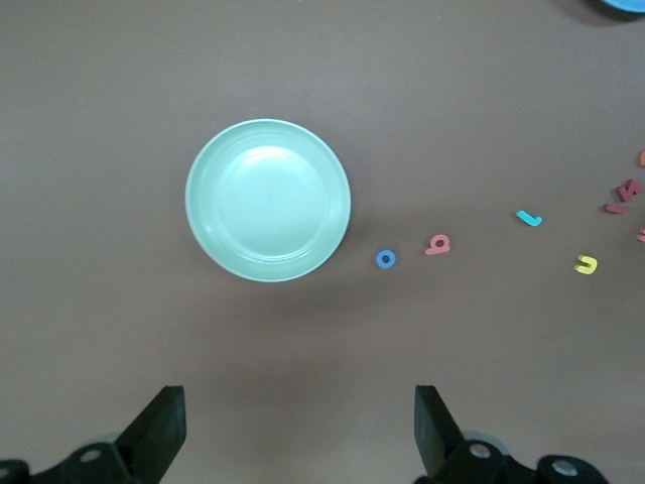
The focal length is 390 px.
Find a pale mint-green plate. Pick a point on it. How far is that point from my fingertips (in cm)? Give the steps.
Where the fingertips would meet: pixel (301, 394), depth ~ 16.4 cm
Pale mint-green plate: pixel (269, 199), depth ~ 49.0 cm
Ahead = object depth - fingertip depth = 49.0 - 16.4 = 32.6 cm
Right of the fingertips ~ -6.0 cm
Down from the fingertips ~ -12.1 cm
Distance = sqrt(ahead**2 + right**2 + down**2) = sqrt(32.6**2 + (-6.0)**2 + (-12.1)**2) = 35.3 cm
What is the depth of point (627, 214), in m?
0.51
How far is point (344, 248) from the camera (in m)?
0.51
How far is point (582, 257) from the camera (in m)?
0.52
